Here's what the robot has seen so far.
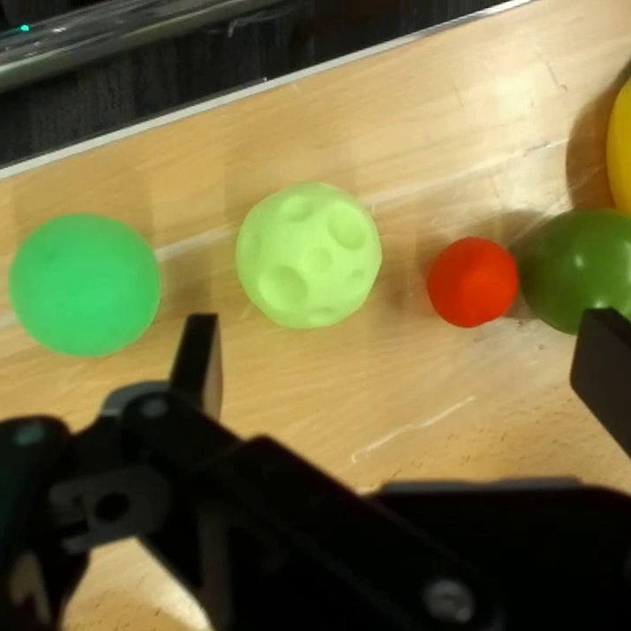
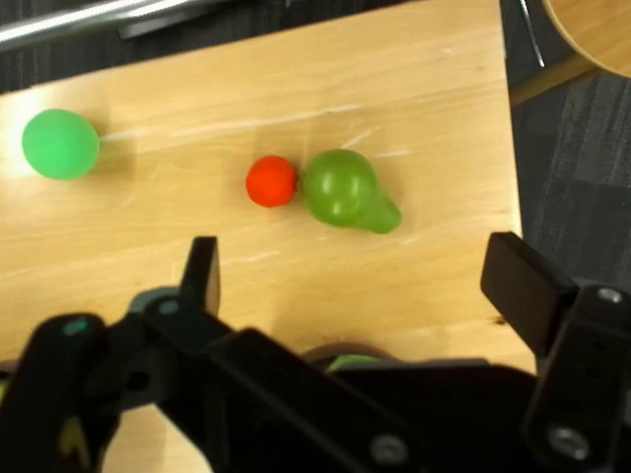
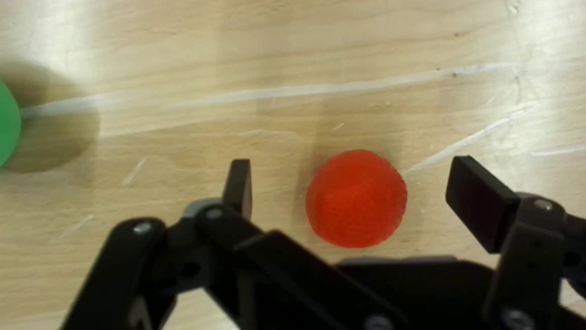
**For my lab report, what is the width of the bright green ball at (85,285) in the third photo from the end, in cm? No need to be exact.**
The bright green ball at (85,285) in the third photo from the end is roughly 6 cm across.

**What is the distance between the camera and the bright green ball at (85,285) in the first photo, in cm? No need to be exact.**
Judging by eye, the bright green ball at (85,285) in the first photo is 24 cm from the camera.

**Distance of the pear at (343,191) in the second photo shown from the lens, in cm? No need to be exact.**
Along the camera's viewing axis, the pear at (343,191) in the second photo shown is 39 cm out.

